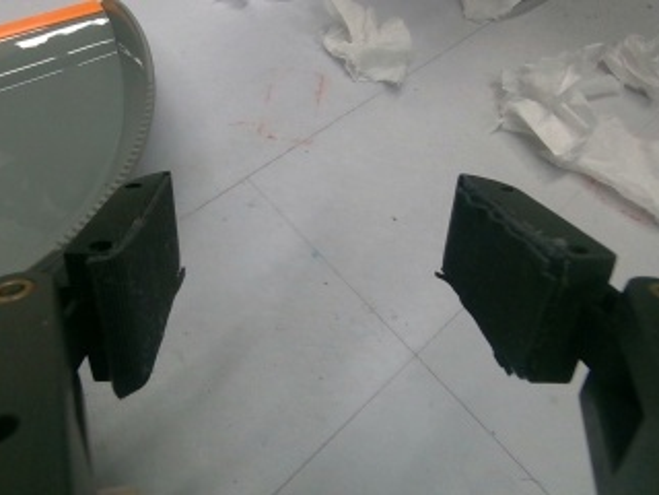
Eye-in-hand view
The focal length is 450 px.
Q: the depth at the spot at pixel (252, 384)?
[A] 5 centimeters [B] 3 centimeters [C] 14 centimeters [D] 9 centimeters
A: C
Q: How far off is the spot at pixel (256, 273) from whoever took this picture?
[A] 16 centimeters [B] 29 centimeters [C] 100 centimeters [D] 54 centimeters
A: A
Q: the spot at pixel (334, 137) further than 45 centimeters from cam
[A] Yes [B] No
A: B
